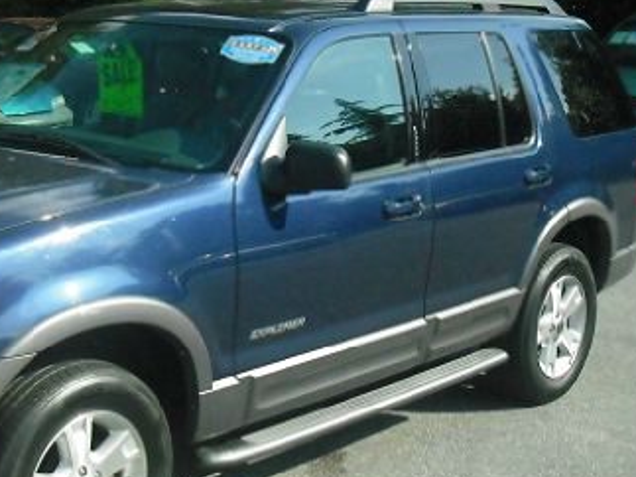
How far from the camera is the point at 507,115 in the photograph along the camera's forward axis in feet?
19.7

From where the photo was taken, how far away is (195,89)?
494 centimetres

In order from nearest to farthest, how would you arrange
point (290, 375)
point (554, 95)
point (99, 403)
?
point (99, 403) < point (290, 375) < point (554, 95)

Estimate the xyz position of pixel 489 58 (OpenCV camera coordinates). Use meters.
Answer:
(0.73, -0.77, 5.98)

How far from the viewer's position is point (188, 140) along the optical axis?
188 inches

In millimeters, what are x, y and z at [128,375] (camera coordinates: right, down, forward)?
(-579, 420, 4205)

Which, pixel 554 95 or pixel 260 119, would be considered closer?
pixel 260 119

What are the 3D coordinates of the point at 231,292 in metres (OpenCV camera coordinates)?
(-0.28, 0.18, 4.53)

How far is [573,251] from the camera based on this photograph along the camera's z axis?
6.50 m

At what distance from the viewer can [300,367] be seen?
487cm

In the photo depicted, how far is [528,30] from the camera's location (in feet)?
20.7

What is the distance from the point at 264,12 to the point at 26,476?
86.1 inches

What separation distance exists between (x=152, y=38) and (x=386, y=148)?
98 centimetres

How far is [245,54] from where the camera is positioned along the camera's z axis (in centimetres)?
497

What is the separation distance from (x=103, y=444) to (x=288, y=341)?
0.88m

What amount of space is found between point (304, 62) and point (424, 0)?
1132mm

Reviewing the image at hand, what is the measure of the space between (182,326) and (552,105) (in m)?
2.62

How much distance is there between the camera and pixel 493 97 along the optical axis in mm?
5934

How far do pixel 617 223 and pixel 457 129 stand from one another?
5.06 ft

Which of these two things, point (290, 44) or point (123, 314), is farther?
point (290, 44)

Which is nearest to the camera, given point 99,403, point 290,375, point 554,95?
point 99,403

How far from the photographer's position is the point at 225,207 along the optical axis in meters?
4.53
